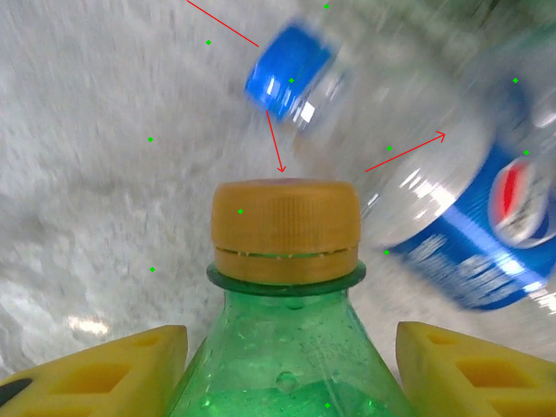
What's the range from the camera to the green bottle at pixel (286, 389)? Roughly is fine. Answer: 62 millimetres
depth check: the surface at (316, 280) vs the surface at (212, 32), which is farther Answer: The surface at (212, 32)
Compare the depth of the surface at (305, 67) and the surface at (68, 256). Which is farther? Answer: The surface at (68, 256)
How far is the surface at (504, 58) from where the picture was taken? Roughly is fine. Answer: 125 millimetres
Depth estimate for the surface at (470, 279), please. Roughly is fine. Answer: 112 millimetres
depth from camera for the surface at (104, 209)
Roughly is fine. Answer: 134 millimetres
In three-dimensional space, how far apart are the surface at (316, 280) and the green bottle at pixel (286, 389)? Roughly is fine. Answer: 20 millimetres
